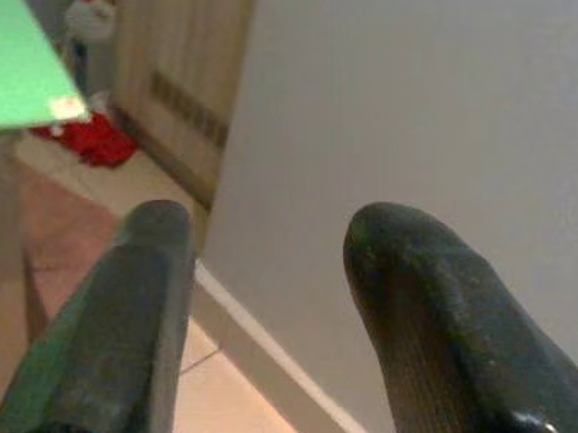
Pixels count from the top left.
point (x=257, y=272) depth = 88.3 cm
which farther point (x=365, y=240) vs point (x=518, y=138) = Point (x=518, y=138)
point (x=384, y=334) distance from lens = 9.1 cm
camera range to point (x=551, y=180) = 54.6 cm
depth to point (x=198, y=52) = 101.1 cm
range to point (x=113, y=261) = 7.4 cm
